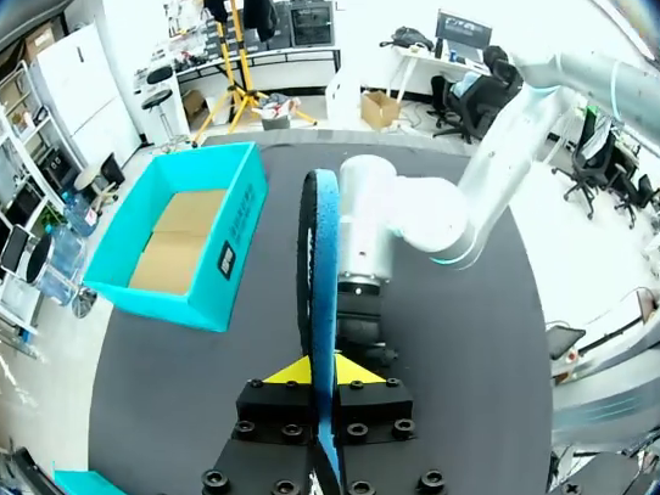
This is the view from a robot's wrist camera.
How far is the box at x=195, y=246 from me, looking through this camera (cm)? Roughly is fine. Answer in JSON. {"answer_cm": 52}
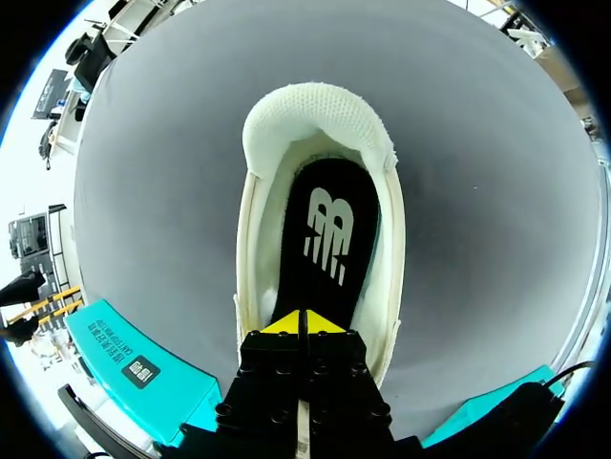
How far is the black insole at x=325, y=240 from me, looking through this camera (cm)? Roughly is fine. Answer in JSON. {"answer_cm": 12}
